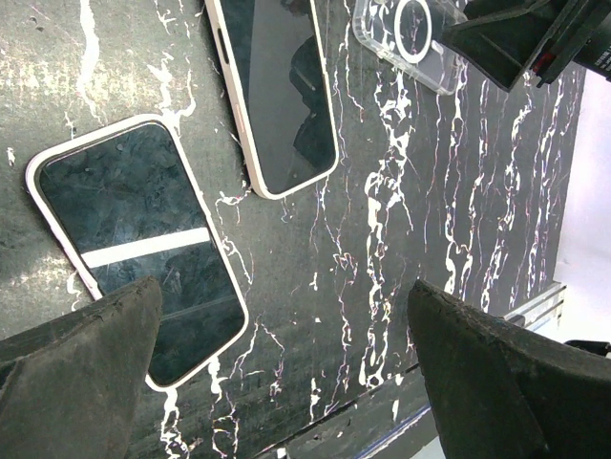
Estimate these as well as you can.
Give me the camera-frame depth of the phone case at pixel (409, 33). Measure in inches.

14.0 in

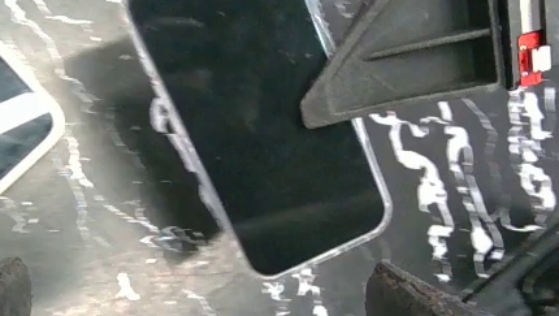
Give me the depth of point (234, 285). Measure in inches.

12.7 in

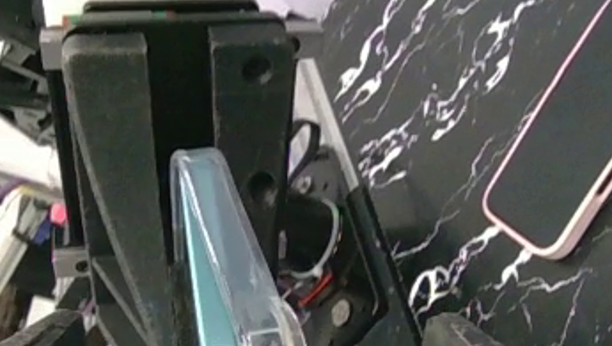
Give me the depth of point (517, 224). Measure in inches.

17.4 in

